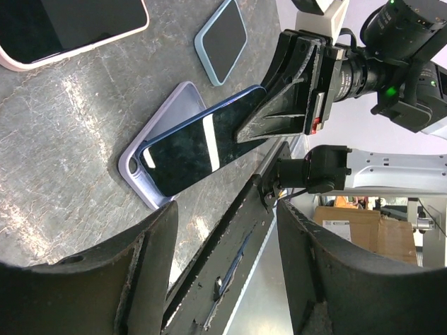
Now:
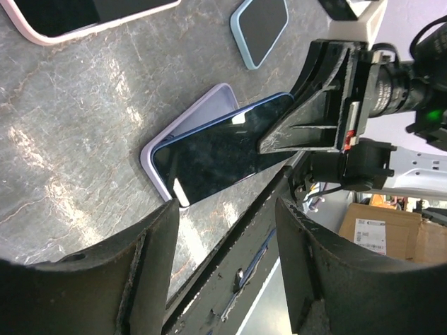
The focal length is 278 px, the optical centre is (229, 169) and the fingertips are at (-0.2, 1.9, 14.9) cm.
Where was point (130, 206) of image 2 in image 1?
[109, 223]
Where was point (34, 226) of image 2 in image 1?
[14, 249]
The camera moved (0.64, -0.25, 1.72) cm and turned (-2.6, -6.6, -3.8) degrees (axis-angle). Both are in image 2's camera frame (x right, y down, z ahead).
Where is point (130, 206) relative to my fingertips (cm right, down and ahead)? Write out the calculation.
Same point in image 1: (109, 223)
Lens distortion: small
Without the rotation = (109, 223) rotated by (2.6, 6.6, 3.8) degrees = (143, 201)
Disparity in x = 143 - 130 = 13 px
Pixels from centre = 143 - 229 = -86 px
Depth = (focal length * move right - pixels from centre * move ahead) / disparity = (278 * 0.64 - (-86) * 1.72) / 13 = (177.92 - (-147.92)) / 13 = 325.84 / 13 = 25.1 cm
Right of the camera = (x - centre x) * depth / focal length = (130 - 229) * 25.1 / 278 = -8.9 cm
Down from the camera = (y - centre y) * depth / focal length = (206 - 169) * 25.1 / 278 = 3.3 cm
Offset = (right, down, depth) - fingertips = (-8.9, 3.3, 25.1) - (-0.2, 1.9, 14.9) = (-8.7, 1.4, 10.2) cm
Between the fingers? no
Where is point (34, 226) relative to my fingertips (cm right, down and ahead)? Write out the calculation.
Same point in image 1: (14, 249)
Lens distortion: small
Without the rotation = (14, 249) rotated by (2.6, 6.6, 3.8) degrees = (59, 218)
Disparity in x = 59 - 34 = 25 px
Pixels from centre = 59 - 229 = -170 px
Depth = (focal length * move right - pixels from centre * move ahead) / disparity = (278 * 0.64 - (-170) * 1.72) / 25 = (177.92 - (-292.4)) / 25 = 470.32 / 25 = 18.8 cm
Right of the camera: about -13.4 cm
Down from the camera: about 3.9 cm
Offset = (right, down, depth) - fingertips = (-13.4, 3.9, 18.8) - (-0.2, 1.9, 14.9) = (-13.2, 2.0, 3.9) cm
Between the fingers? no
